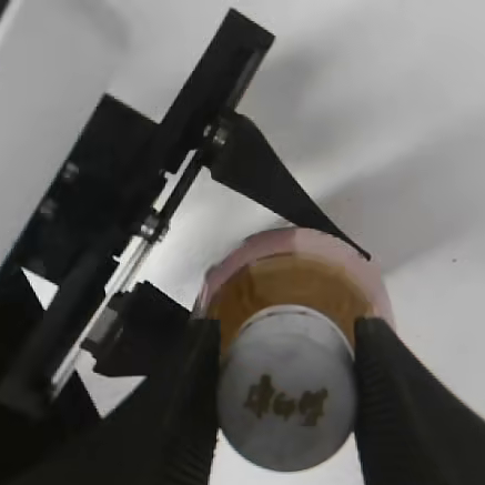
**Question:** Give the distance from the end effector fingertips to the cap at (286, 407). Measure in m. Digits only.
**Answer:** 0.013

